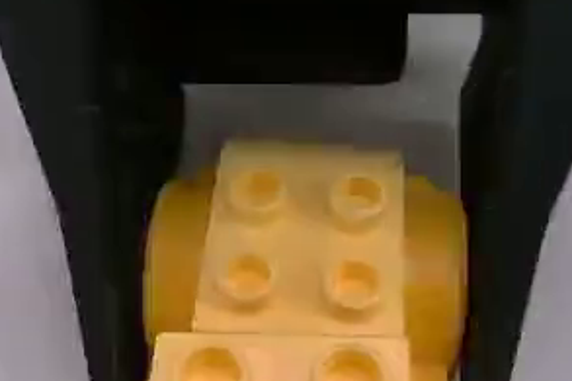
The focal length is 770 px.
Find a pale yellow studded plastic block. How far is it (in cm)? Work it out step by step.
Location: (305, 229)
Opposite edges: (207, 236), (403, 242)
Span in the image = sqrt((403 - 207)^2 + (242 - 236)^2) = 196 px
True span ≈ 3.0 cm
Depth = focal length * true span / span in the image = 770 * 3.0 / 196 = 11.8 cm
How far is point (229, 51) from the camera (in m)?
0.167
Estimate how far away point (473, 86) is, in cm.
15.6
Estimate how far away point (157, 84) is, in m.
0.155
